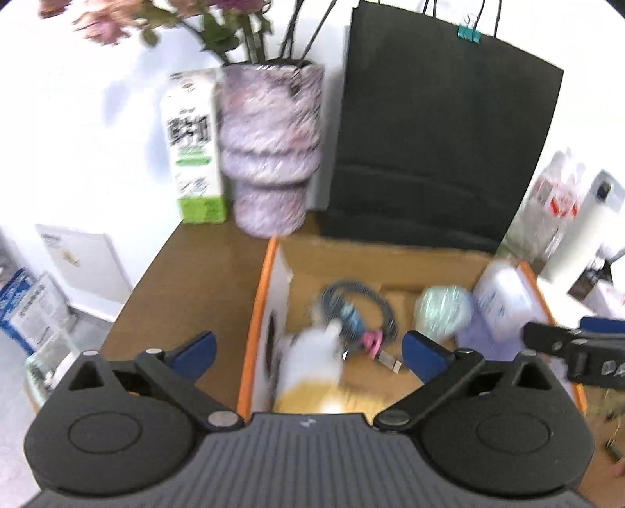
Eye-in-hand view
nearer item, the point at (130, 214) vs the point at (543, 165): The point at (543, 165).
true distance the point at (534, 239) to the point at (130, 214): 81 centimetres.
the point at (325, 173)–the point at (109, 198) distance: 51 centimetres.
